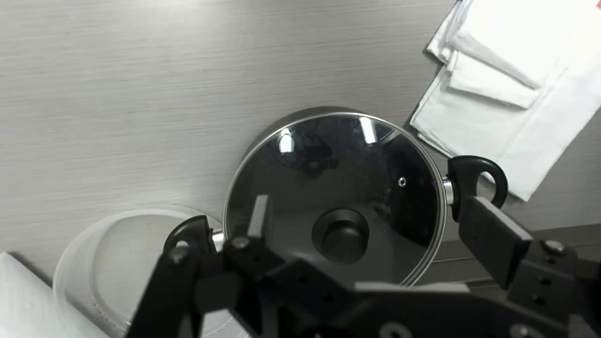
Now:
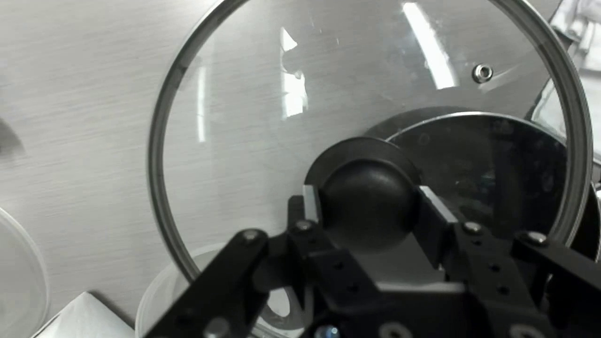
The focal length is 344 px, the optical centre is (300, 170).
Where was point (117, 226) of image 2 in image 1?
[40, 190]
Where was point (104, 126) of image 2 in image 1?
[31, 94]
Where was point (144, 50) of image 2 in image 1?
[75, 27]
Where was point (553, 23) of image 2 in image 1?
[431, 47]
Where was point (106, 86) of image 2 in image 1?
[35, 56]
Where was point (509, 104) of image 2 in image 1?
[396, 109]
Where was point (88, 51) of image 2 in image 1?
[16, 20]
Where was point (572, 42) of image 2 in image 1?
[444, 64]
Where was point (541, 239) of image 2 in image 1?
on the gripper
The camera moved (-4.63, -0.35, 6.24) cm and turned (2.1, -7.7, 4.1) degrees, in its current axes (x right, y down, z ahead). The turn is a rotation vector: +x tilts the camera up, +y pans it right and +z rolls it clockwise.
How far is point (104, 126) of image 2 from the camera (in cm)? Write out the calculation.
Match in image 1: (31, 94)
Lens distortion: small
Without the rotation = (31, 94) rotated by (-2.1, 7.7, -4.1) degrees = (96, 129)
Disparity in x = 96 - 104 = -8 px, too small to triangulate
Estimated depth ≈ 40.0 cm
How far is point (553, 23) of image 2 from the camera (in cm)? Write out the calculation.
Match in image 1: (431, 47)
Lens distortion: small
Without the rotation = (431, 47) rotated by (-2.1, 7.7, -4.1) degrees = (475, 43)
Disparity in x = 475 - 553 = -78 px
Pixels from centre = 475 - 300 = 175 px
Depth = (focal length · move right - pixels from centre · move ahead) / disparity = (344 · (-4.63) - 175 · 6.24) / (-78) = (-1592.72 - 1092) / (-78) = -2684.72 / (-78) = 34.4 cm
